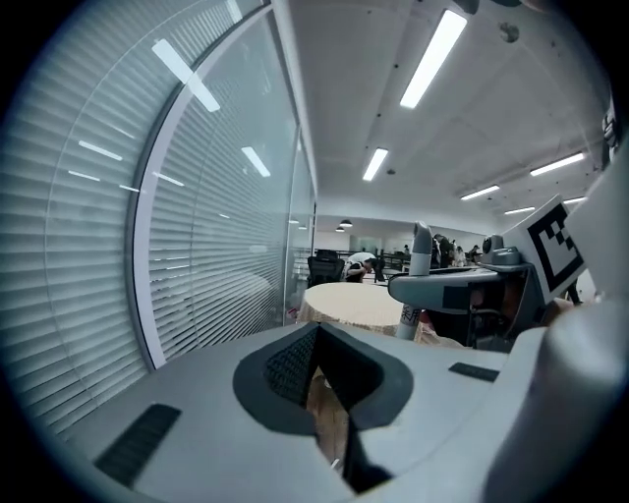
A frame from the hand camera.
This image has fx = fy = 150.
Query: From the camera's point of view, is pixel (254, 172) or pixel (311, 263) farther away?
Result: Pixel (311, 263)
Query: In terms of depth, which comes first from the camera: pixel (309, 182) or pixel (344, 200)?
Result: Pixel (309, 182)
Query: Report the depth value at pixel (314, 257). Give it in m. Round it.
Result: ~2.0 m
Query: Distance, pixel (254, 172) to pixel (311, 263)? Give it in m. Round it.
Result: ~1.6 m
